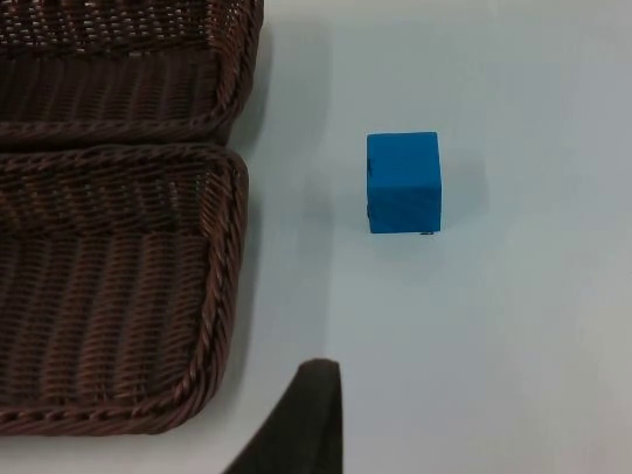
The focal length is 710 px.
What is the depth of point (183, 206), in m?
0.48
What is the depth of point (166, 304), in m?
0.45
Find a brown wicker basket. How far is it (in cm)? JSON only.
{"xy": [123, 237], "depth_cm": 48.6}
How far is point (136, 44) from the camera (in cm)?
61.3
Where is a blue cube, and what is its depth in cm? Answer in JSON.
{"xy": [403, 171], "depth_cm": 45.9}
